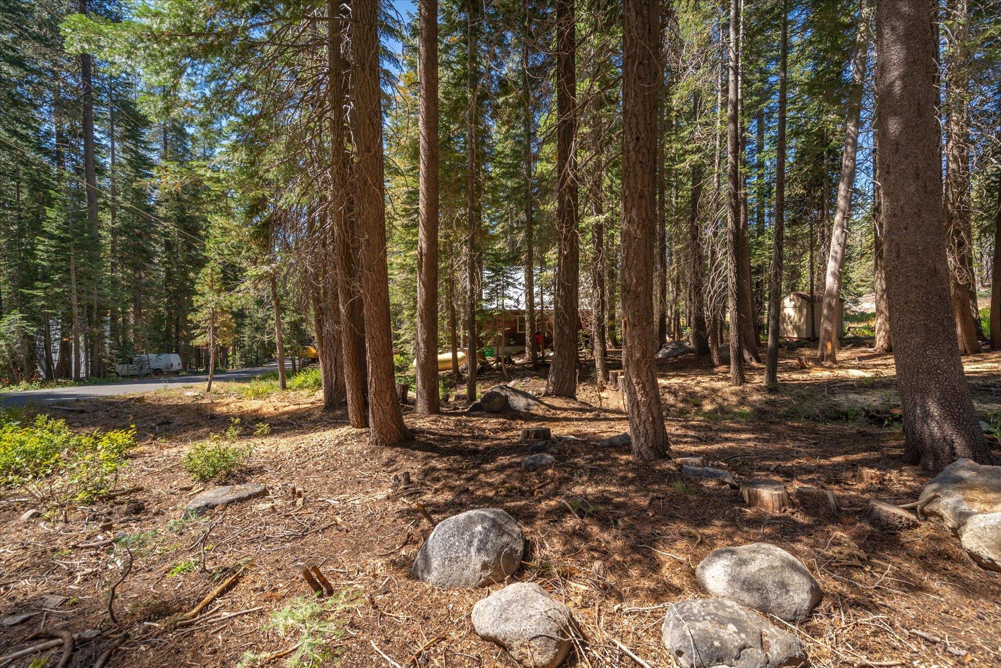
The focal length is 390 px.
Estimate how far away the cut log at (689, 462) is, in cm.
449.2
